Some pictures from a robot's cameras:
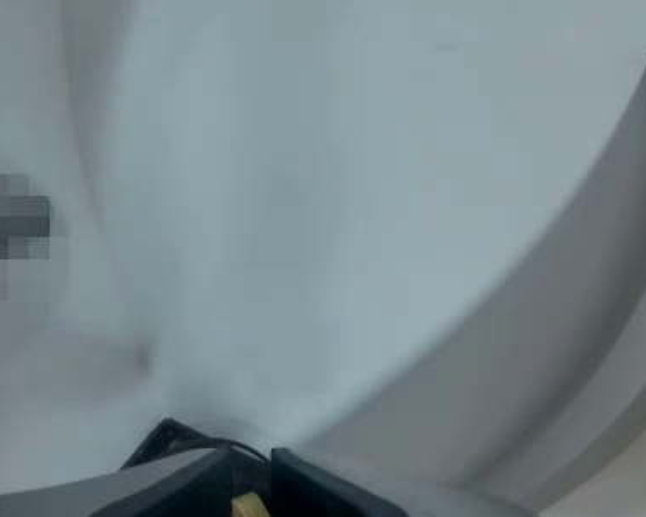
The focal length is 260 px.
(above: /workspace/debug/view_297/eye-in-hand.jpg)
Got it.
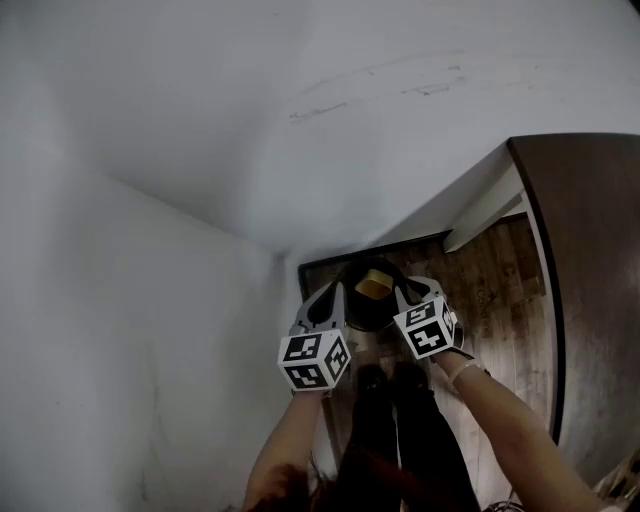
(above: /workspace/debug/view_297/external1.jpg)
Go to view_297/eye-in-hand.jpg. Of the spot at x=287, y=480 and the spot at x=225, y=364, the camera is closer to the spot at x=287, y=480.
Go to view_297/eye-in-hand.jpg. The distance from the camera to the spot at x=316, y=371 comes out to 28 centimeters.
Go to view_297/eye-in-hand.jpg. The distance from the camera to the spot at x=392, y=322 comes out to 23 centimeters.
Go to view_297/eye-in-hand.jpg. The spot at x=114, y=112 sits 22 centimeters from the camera.
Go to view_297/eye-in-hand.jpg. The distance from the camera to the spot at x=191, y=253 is 27 centimeters.
